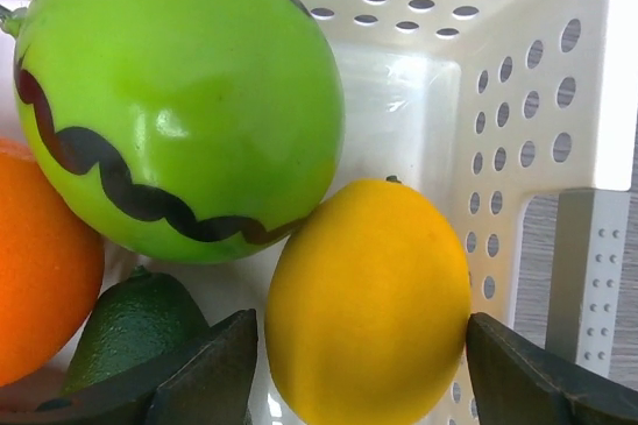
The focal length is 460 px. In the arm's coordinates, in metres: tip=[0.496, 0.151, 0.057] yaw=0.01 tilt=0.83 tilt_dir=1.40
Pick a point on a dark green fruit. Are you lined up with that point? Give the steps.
Dark green fruit: pixel (128, 326)
Going straight down, the gripper lands at: (359, 322)
Offset right in the picture ~ -0.067 m
Offset up in the picture ~ 0.003 m
Picture right, in the arm's axes = (cos(yaw), sin(yaw)) = (cos(0.01), sin(0.01)) = (1.000, 0.010)
Picture up, in the arm's axes = (-sin(yaw), cos(yaw)) = (-0.010, 1.000)
Move = offset right * picture right + offset up * picture up = -0.067 * (1.000, 0.010) + 0.003 * (-0.010, 1.000) = (-0.067, 0.002) m
Goal = tip + move = (0.496, 0.151) + (-0.067, 0.002) = (0.429, 0.153) m
Length of the move = sqrt((-0.067)**2 + 0.002**2) = 0.067 m
Lined up (within 0.02 m)? 0.067 >= 0.02, so no
